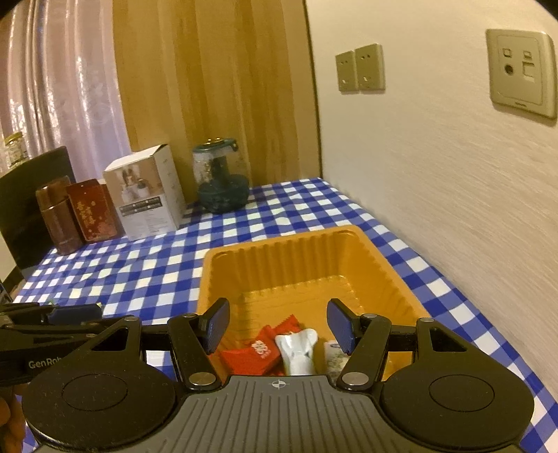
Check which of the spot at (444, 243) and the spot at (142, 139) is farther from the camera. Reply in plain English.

Measured from the camera, the farther of the spot at (444, 243) and the spot at (142, 139) is the spot at (142, 139).

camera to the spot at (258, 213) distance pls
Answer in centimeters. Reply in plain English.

The camera is separated from the spot at (258, 213) by 58 cm.

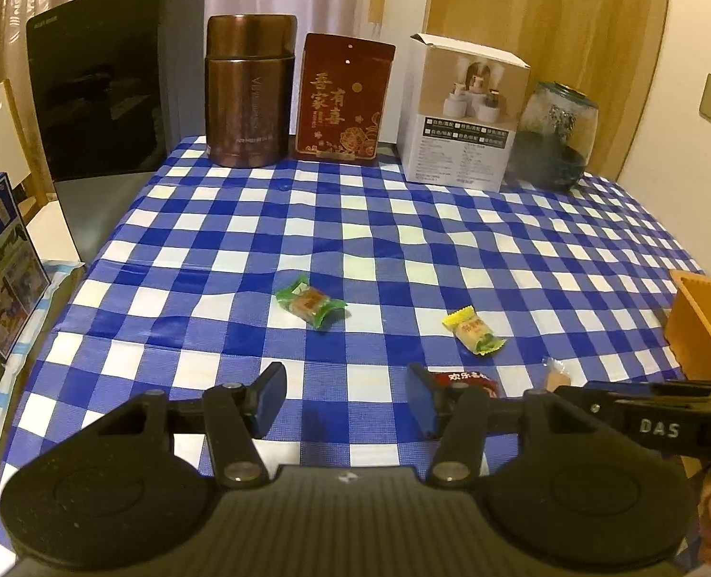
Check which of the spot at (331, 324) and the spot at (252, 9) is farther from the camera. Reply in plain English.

Measured from the camera, the farther of the spot at (331, 324) and the spot at (252, 9) is the spot at (252, 9).

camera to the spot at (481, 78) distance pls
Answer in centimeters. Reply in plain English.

The camera is separated from the spot at (481, 78) by 34 cm.

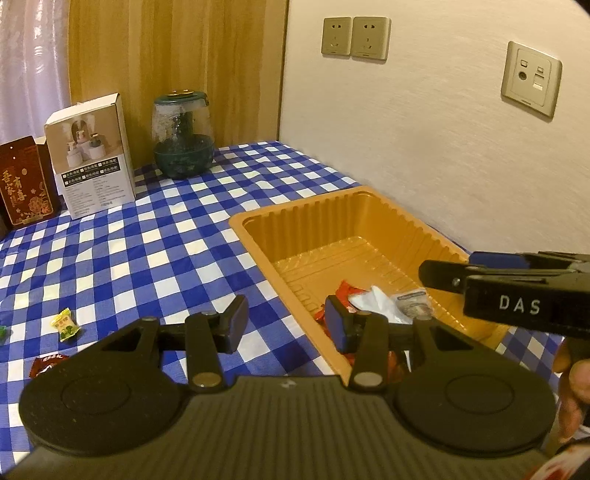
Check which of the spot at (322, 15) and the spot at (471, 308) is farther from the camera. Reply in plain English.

Measured from the camera, the farther of the spot at (322, 15) and the spot at (471, 308) is the spot at (322, 15).

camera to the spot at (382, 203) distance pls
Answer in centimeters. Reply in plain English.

The camera is separated from the spot at (382, 203) by 36 cm.

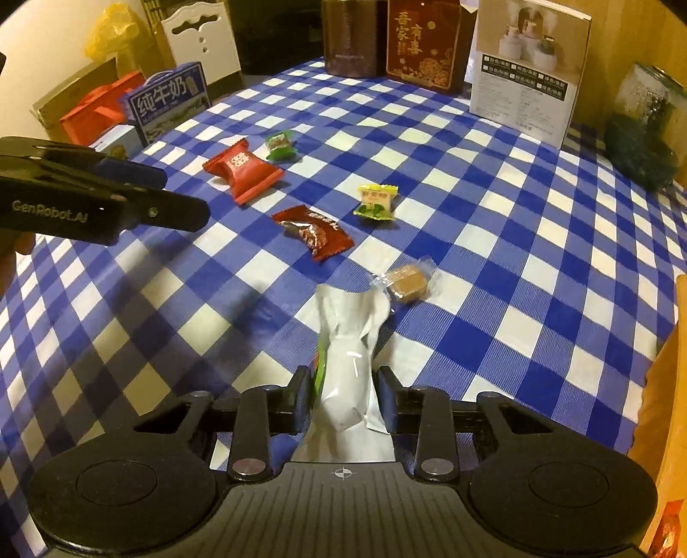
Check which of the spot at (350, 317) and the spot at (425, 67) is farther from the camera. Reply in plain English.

Measured from the camera, the farther of the spot at (350, 317) and the spot at (425, 67) is the spot at (425, 67).

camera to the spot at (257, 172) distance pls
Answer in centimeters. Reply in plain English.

The camera is separated from the spot at (257, 172) by 25 cm.

